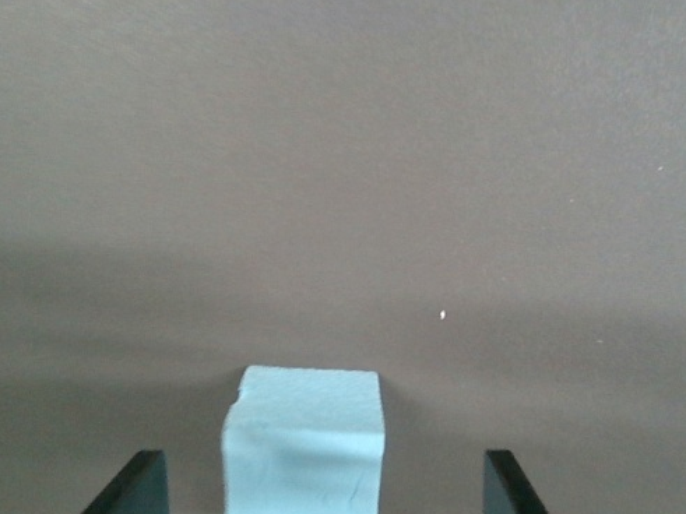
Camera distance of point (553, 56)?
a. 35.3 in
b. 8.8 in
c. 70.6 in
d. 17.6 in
b.
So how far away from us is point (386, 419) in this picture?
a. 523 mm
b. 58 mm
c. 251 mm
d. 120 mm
c.
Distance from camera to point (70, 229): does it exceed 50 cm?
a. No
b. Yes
a.
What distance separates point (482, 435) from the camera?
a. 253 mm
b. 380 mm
a.
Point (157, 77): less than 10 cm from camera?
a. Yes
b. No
b.
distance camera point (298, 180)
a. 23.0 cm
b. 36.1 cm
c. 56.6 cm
a.
